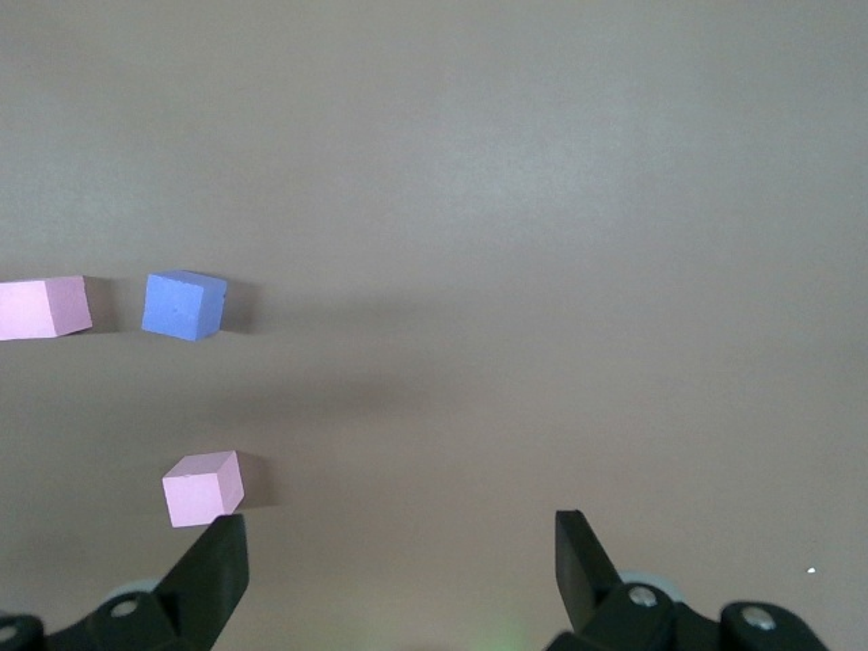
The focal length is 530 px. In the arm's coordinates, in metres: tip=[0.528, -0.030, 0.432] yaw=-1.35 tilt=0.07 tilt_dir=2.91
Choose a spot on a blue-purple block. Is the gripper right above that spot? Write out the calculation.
Blue-purple block: at (182, 299)
Where the gripper would land: (435, 312)
Error right in the picture ≈ -0.252 m
Error up in the picture ≈ 0.027 m
Picture right, in the arm's axes = (cos(yaw), sin(yaw)) = (cos(-1.35), sin(-1.35)) = (0.219, -0.976)
Picture up, in the arm's axes = (-sin(yaw), cos(yaw)) = (0.976, 0.219)
Move = error right * picture right + error up * picture up = -0.252 * (0.219, -0.976) + 0.027 * (0.976, 0.219) = (-0.029, 0.252) m
New position = tip + move = (0.528, -0.030) + (-0.029, 0.252) = (0.499, 0.222) m
Distance to move = sqrt((-0.029)^2 + 0.252^2) = 0.254 m
Lined up (within 0.02 m)? 0.254 >= 0.02, so no
